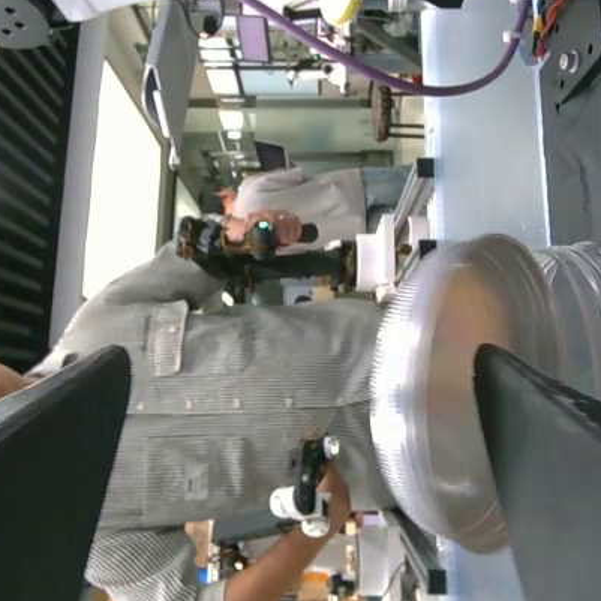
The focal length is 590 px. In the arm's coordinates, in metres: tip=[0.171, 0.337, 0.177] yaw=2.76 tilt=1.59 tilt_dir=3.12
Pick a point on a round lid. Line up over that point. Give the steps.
Round lid: pixel (477, 293)
Spot straight below the gripper: (451, 358)
Error right in the picture ≈ 0.018 m
Error up in the picture ≈ 0.001 m
Picture right, in the arm's axes = (cos(yaw), sin(yaw)) = (cos(2.76), sin(2.76)) = (-0.928, 0.372)
Picture up, in the arm's axes = (-sin(yaw), cos(yaw)) = (-0.372, -0.928)
Move = error right * picture right + error up * picture up = 0.018 * (-0.928, 0.372) + 0.001 * (-0.372, -0.928) = (-0.017, 0.006) m
New position = tip + move = (0.171, 0.337) + (-0.017, 0.006) = (0.154, 0.343) m
Distance to move = sqrt((-0.017)^2 + 0.006^2) = 0.018 m
Lined up before the move (within 0.02 m)? 0.018 < 0.02, so yes
